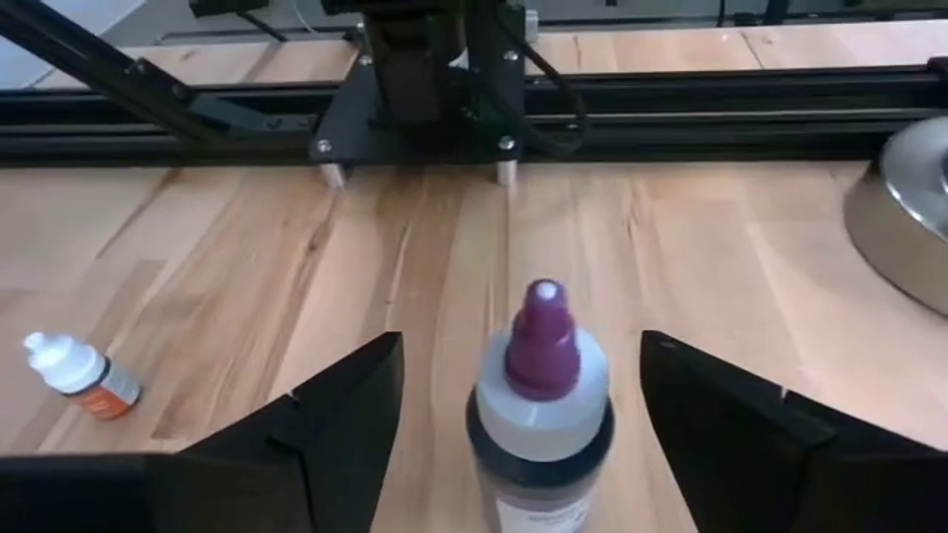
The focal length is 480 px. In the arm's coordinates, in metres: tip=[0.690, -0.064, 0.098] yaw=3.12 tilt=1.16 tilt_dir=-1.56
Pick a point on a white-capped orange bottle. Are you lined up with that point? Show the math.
White-capped orange bottle: at (82, 376)
Where the gripper would land if lowered straight down: (529, 504)
Gap right in the image ≈ -0.168 m
Gap up in the image ≈ 0.035 m
Image right, in the arm's axes = (cos(yaw), sin(yaw)) = (cos(3.12), sin(3.12)) = (-1.000, 0.022)
Image up, in the arm's axes = (-sin(yaw), cos(yaw)) = (-0.022, -1.000)
Move = gap right * image right + gap up * image up = -0.168 * (-1.000, 0.022) + 0.035 * (-0.022, -1.000) = (0.167, -0.039) m
Target = tip + move = (0.690, -0.064) + (0.167, -0.039) = (0.857, -0.103) m
Length of the move = sqrt(0.167^2 + (-0.039)^2) = 0.171 m
Lined up (within 0.02 m)? 0.171 >= 0.02, so no
